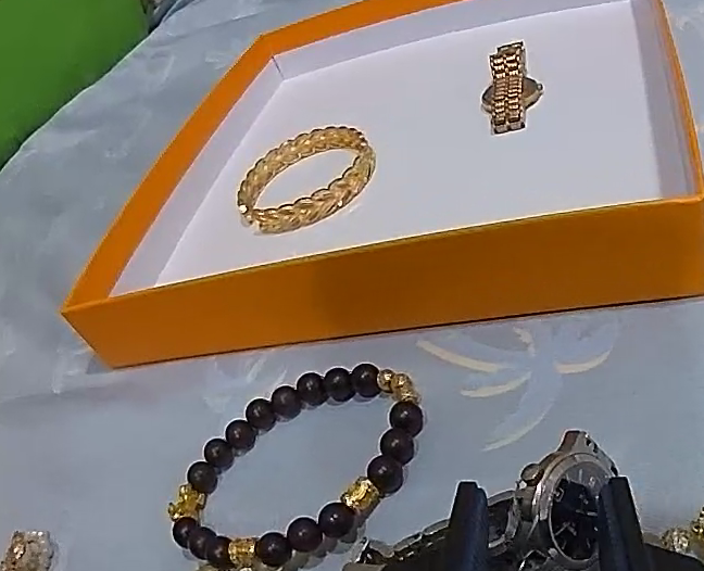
So how far away from us is the gold watch @ (512, 89) in this picture? [inches] Format: JSON
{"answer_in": 9.7}
I'd like the distance from the camera to the orange box @ (390, 284). [inches] Format: JSON
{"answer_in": 6.8}
Kindly provide the distance between the surface at (192, 212) and the gold watch @ (512, 89). [inches] Format: JSON
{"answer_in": 5.7}
Please report the distance between the lens and the silver watch @ (569, 518). [inches] Format: JSON
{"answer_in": 4.5}
Compared with the surface at (192, 212), is the surface at (8, 100) farther from the camera? Format: JSON
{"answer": true}
